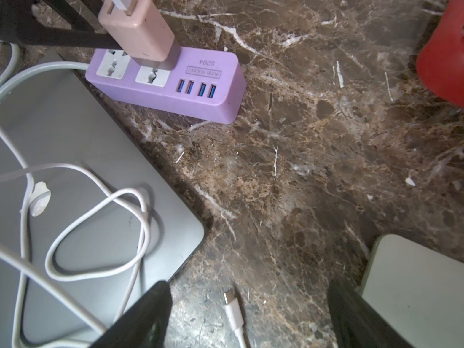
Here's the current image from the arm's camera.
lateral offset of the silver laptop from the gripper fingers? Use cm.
22.1 cm left.
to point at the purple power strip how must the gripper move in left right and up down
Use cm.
4.3 cm left, then 7.2 cm up.
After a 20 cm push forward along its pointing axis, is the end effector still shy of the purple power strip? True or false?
False.
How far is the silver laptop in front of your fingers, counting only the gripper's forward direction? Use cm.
About 16.1 cm.
